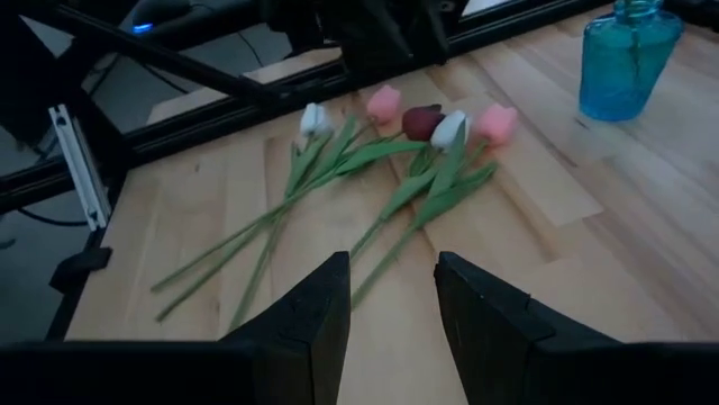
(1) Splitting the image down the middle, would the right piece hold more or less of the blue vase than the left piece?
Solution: more
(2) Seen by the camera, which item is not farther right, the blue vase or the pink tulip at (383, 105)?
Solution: the pink tulip
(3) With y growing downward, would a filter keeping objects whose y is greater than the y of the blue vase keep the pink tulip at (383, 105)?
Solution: yes
